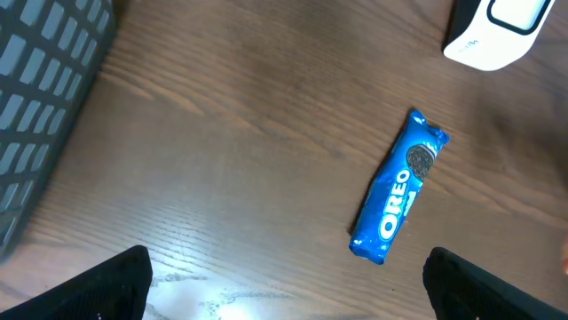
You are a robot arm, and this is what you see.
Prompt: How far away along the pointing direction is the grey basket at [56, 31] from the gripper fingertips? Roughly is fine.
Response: ~0.17 m

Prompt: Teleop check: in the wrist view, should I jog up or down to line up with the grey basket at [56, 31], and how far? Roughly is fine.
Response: 0.06 m up

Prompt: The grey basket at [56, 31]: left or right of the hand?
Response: left

